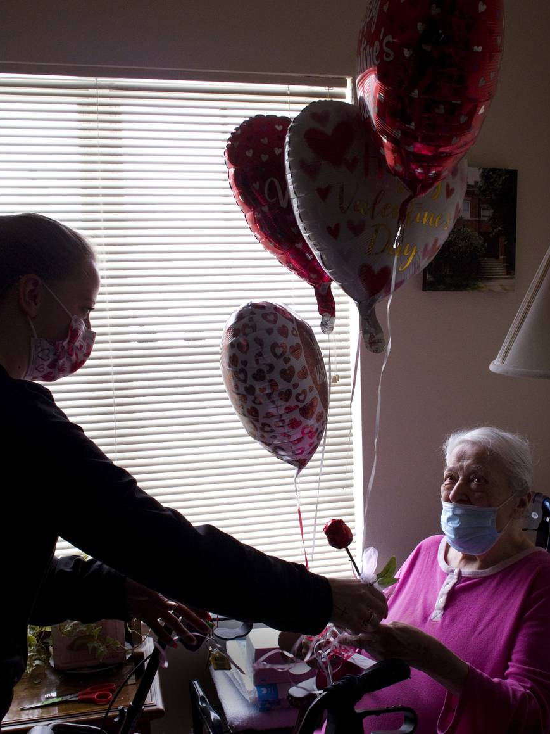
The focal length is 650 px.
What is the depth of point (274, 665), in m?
1.822
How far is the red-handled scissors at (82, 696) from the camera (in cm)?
176.0
